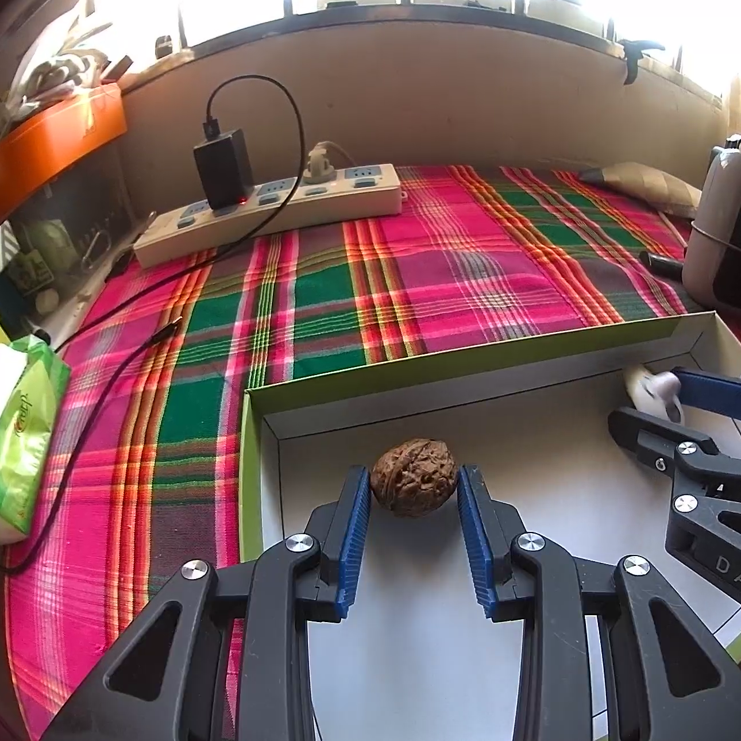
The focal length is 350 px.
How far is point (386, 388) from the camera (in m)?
0.132
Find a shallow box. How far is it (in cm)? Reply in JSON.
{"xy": [442, 368], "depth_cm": 13.1}
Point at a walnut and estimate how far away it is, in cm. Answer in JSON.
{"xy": [414, 484], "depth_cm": 10.7}
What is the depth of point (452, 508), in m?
0.125
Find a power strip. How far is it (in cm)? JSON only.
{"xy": [275, 207], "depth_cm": 24.7}
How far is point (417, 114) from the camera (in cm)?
33.5
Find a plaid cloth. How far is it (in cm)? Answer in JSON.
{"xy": [413, 270], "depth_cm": 21.6}
